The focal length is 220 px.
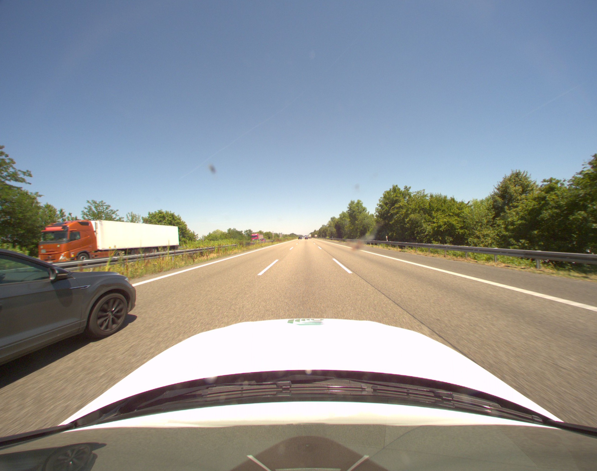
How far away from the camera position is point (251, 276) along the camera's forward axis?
853 centimetres

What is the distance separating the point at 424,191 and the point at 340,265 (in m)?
28.3

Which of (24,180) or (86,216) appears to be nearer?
(24,180)

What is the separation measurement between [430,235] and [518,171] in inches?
381

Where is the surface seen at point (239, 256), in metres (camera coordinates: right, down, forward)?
(-5.08, 1.79, 18.00)

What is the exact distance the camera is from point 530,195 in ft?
55.8

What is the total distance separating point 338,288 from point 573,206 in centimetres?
1513

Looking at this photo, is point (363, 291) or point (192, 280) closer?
point (363, 291)

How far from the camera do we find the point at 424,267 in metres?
10.2

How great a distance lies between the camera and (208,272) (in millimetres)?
9932

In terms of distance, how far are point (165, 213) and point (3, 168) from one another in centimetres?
2928

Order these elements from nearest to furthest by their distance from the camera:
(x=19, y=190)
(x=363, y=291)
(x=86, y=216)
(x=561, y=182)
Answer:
(x=363, y=291), (x=561, y=182), (x=19, y=190), (x=86, y=216)

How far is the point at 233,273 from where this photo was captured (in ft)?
30.9

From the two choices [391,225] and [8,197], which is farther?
[391,225]

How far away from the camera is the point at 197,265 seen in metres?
12.2

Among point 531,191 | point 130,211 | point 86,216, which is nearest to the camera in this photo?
point 531,191

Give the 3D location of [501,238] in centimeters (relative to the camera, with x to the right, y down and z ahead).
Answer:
(1457, 30, 1633)

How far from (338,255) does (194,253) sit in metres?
10.8

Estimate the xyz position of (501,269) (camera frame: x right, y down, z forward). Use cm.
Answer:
(824, 143, 923)

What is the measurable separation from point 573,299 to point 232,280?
893 cm

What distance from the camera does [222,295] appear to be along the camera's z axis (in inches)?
226

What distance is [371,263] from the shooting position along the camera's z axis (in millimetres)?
11852

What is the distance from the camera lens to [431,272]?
8812 mm
